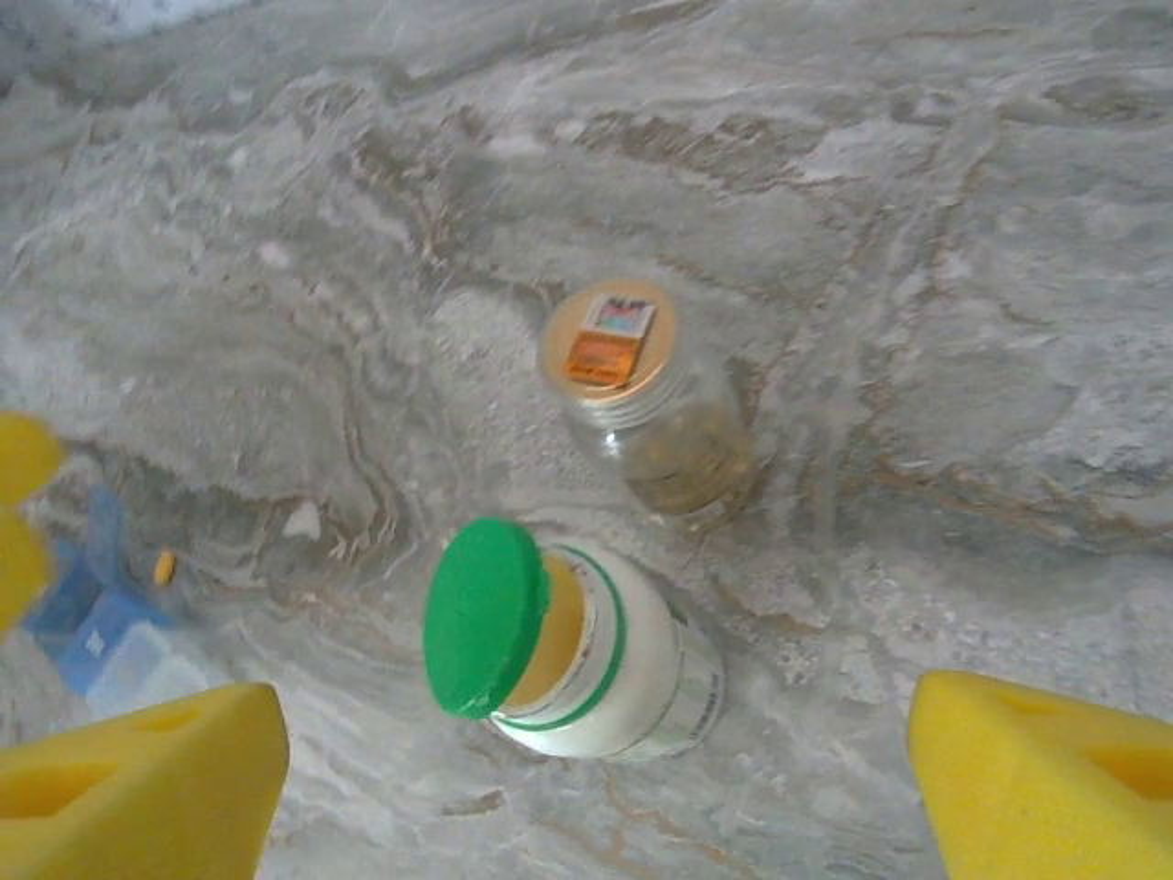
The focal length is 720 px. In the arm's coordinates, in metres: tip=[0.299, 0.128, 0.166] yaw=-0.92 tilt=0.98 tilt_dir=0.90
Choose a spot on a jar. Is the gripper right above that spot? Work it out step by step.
Jar: pixel (552, 640)
Where the gripper would land: (771, 774)
Gap right in the picture ~ -0.022 m
Gap up in the picture ~ 0.018 m
Picture right, in the arm's axes = (cos(yaw), sin(yaw)) = (cos(-0.92), sin(-0.92)) = (0.606, -0.796)
Picture up, in the arm's axes = (-sin(yaw), cos(yaw)) = (0.796, 0.606)
Move = gap right * picture right + gap up * picture up = -0.022 * (0.606, -0.796) + 0.018 * (0.796, 0.606) = (0.001, 0.028) m
Goal = tip + move = (0.299, 0.128) + (0.001, 0.028) = (0.300, 0.156) m
Length of the move = sqrt(0.001**2 + 0.028**2) = 0.028 m
Lined up (within 0.02 m)? 0.028 >= 0.02, so no
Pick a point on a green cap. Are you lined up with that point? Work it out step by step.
Green cap: pixel (490, 585)
Where the gripper would land: (771, 774)
Gap right in the picture ~ -0.033 m
Gap up in the picture ~ 0.029 m
Picture right, in the arm's axes = (cos(yaw), sin(yaw)) = (cos(-0.92), sin(-0.92)) = (0.606, -0.796)
Picture up, in the arm's axes = (-sin(yaw), cos(yaw)) = (0.796, 0.606)
Move = gap right * picture right + gap up * picture up = -0.033 * (0.606, -0.796) + 0.029 * (0.796, 0.606) = (0.003, 0.044) m
Goal = tip + move = (0.299, 0.128) + (0.003, 0.044) = (0.302, 0.172) m
Length of the move = sqrt(0.003**2 + 0.044**2) = 0.044 m
Lined up (within 0.02 m)? 0.044 >= 0.02, so no
